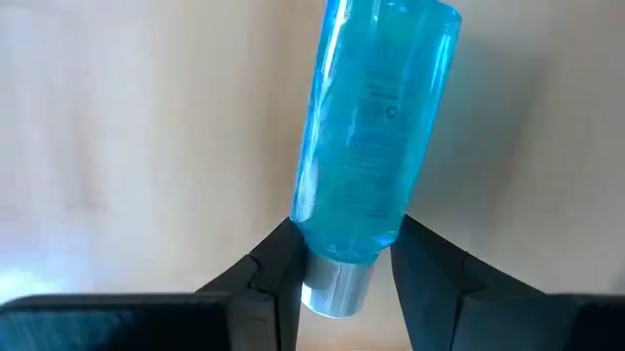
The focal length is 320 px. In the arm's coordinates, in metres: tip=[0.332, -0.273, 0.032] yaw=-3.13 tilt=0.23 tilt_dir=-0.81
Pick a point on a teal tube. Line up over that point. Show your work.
Teal tube: pixel (376, 146)
Where the gripper would land: (343, 233)
Offset right in the picture ≈ 0.009 m
Offset up in the picture ≈ 0.032 m
Picture right, in the arm's axes = (cos(yaw), sin(yaw)) = (cos(-3.13), sin(-3.13)) = (-1.000, -0.012)
Picture up, in the arm's axes = (-sin(yaw), cos(yaw)) = (0.012, -1.000)
Move = offset right × picture right + offset up × picture up = 0.009 × (-1.000, -0.012) + 0.032 × (0.012, -1.000) = (-0.009, -0.032) m
Target = tip + move = (0.332, -0.273) + (-0.009, -0.032) = (0.323, -0.305) m
Distance to move = √((-0.009)² + (-0.032)²) = 0.033 m
Already lined up (within 0.02 m)? 0.033 ≥ 0.02, so no
